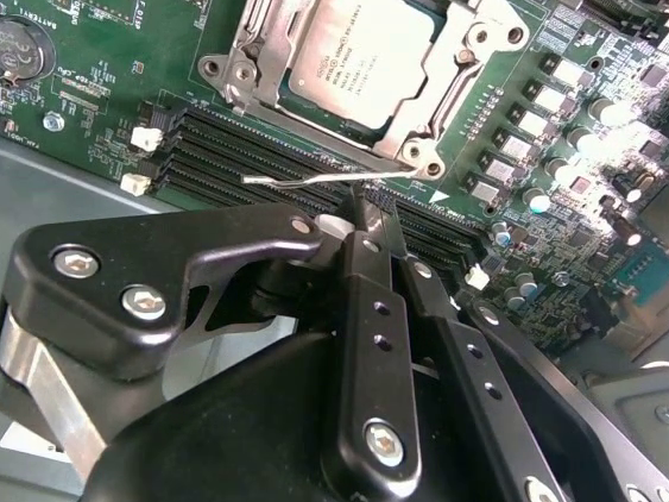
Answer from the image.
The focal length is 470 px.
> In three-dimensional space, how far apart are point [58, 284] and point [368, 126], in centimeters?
around 12.7 centimeters
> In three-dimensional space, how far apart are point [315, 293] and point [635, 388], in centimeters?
around 14.3 centimeters
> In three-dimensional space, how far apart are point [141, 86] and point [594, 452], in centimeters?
around 18.1 centimeters
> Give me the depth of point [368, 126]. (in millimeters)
around 173 millimeters
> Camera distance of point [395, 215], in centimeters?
around 15.5 centimeters
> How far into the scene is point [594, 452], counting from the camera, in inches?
around 3.5 inches
